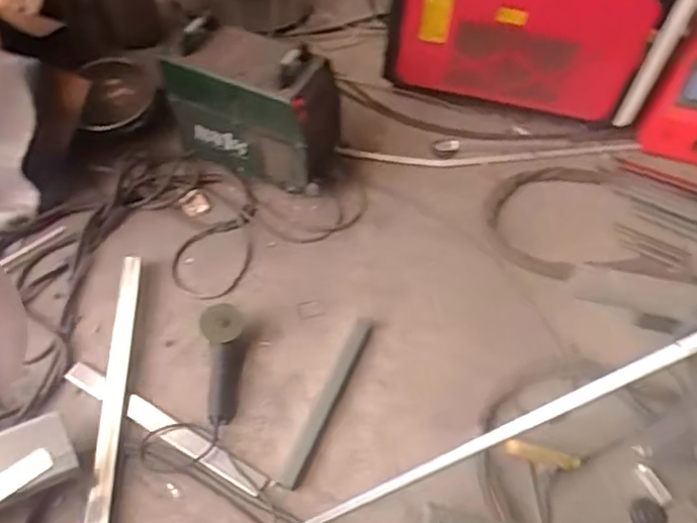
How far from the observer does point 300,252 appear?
1.946 metres

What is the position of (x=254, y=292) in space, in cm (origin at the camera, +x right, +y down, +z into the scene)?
(-27.8, 9.4, 178.1)

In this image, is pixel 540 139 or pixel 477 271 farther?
pixel 540 139

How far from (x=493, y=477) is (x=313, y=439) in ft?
1.529

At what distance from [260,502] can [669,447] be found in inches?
41.08

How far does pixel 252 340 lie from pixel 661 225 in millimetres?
1259

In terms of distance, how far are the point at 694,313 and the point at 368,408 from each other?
0.874 meters

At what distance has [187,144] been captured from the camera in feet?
7.116

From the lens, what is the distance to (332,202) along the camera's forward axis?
2.031 m

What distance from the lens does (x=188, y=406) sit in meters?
1.576

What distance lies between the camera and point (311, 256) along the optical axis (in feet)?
6.372

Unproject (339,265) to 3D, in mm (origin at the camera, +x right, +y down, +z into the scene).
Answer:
(-28, 14, 1918)

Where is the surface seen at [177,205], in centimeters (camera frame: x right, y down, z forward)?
(-57.2, -18.5, 203.9)

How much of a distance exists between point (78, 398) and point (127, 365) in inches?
5.97

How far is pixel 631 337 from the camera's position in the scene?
1.608m

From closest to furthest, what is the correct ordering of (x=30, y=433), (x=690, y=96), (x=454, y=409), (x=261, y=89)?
1. (x=30, y=433)
2. (x=454, y=409)
3. (x=261, y=89)
4. (x=690, y=96)

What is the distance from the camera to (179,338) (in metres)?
1.696

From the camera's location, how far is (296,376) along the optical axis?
63.61 inches

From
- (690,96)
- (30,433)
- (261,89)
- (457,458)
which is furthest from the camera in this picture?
(690,96)

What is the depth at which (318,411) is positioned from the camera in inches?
61.56

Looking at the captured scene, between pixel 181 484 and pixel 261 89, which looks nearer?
pixel 181 484

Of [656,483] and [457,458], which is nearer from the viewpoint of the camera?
[457,458]

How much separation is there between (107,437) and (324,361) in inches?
23.66
